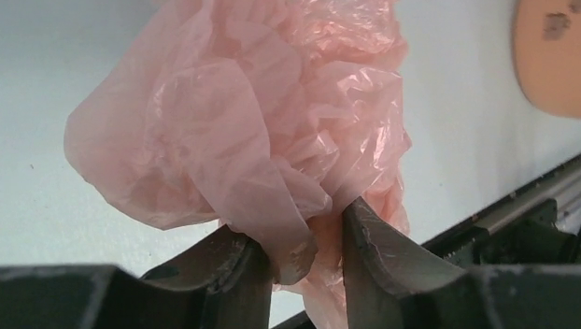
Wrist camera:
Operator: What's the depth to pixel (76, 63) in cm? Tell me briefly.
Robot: Measured from the camera, pixel (76, 63) is 23.9 cm away.
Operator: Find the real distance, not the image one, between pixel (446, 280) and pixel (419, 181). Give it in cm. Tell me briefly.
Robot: The direct distance between pixel (446, 280) and pixel (419, 181) works out to 36.9 cm.
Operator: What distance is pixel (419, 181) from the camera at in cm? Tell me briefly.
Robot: Along the camera's viewing axis, pixel (419, 181) is 41.8 cm out.
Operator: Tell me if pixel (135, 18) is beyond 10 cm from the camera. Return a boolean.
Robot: true
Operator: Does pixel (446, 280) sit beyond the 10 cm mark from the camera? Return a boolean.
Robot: false
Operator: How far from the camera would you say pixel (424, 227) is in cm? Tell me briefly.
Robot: Pixel (424, 227) is at a depth of 43.2 cm.
